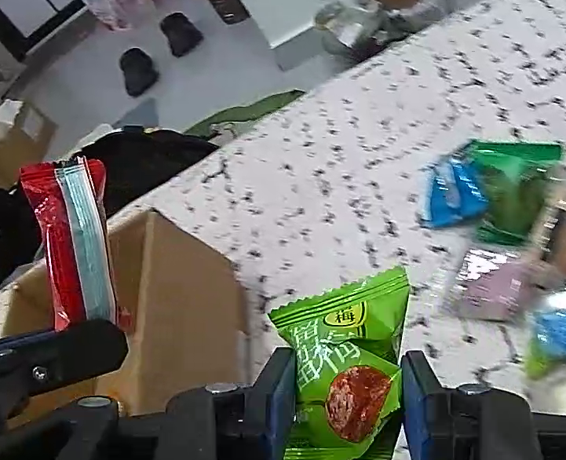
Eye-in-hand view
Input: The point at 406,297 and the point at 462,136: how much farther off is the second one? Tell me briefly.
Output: I'd say 223 mm.
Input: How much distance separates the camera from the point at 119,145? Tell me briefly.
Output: I'd estimate 1250 mm.
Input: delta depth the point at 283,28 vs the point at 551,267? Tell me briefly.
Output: 1168 mm more distance.
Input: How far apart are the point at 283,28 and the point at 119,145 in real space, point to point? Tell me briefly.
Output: Best guess: 515 mm.
